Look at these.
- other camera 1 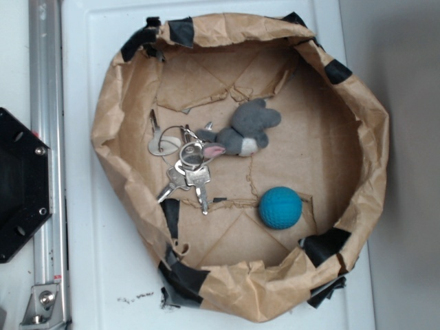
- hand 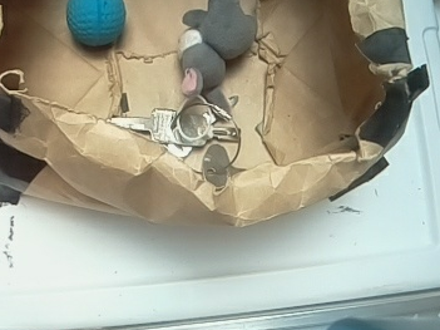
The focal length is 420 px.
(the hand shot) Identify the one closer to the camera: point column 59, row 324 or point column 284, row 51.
Point column 59, row 324.
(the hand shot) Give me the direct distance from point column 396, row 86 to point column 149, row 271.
Around 18.3 cm.
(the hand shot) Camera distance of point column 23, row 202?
Around 27.4 cm.
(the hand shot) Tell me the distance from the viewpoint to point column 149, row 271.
Around 27.8 cm.
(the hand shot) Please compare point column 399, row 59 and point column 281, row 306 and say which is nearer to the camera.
Point column 399, row 59.
